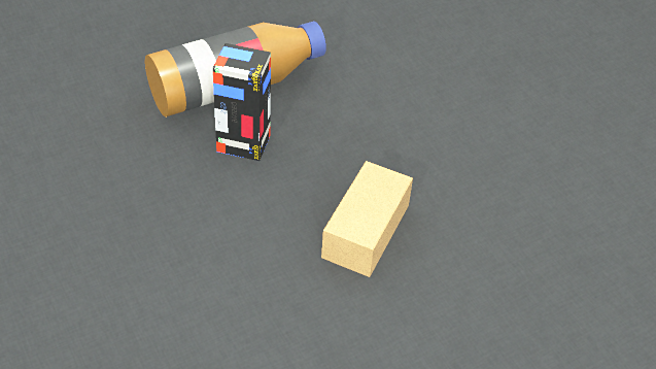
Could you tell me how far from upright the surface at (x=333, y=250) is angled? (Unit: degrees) roughly 0°
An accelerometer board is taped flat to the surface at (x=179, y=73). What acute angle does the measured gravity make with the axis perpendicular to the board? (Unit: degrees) roughly 38°
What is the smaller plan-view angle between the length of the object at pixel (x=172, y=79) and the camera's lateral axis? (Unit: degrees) roughly 27°
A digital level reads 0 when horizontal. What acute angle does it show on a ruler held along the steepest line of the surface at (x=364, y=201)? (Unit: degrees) roughly 0°
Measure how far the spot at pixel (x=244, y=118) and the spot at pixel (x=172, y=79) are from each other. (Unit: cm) roughly 7.0 centimetres
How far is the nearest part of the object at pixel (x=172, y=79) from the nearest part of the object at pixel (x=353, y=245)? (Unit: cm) roughly 12.1 centimetres
